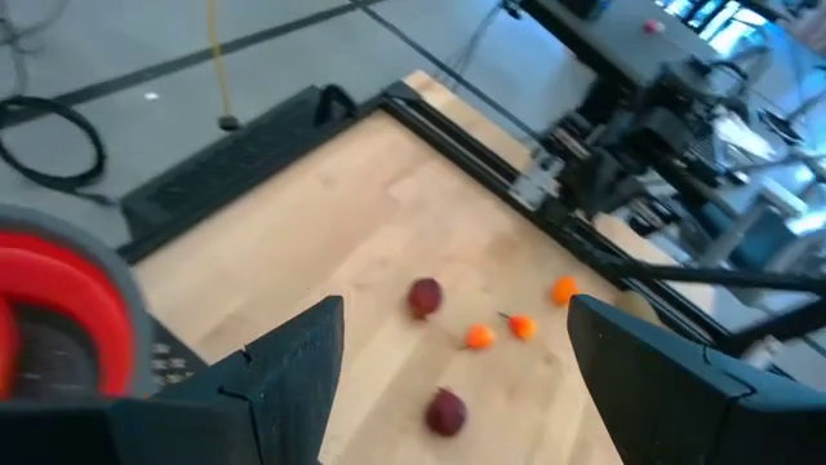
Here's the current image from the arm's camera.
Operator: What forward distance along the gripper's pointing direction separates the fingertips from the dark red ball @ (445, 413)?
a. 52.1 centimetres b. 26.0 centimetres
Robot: b. 26.0 centimetres
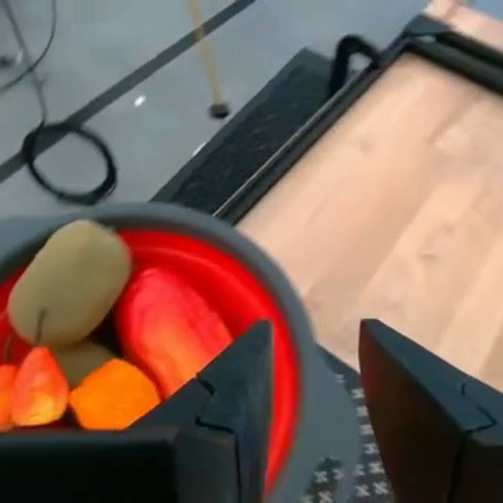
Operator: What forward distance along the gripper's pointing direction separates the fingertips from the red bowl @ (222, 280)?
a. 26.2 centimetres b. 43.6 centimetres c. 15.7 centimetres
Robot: c. 15.7 centimetres
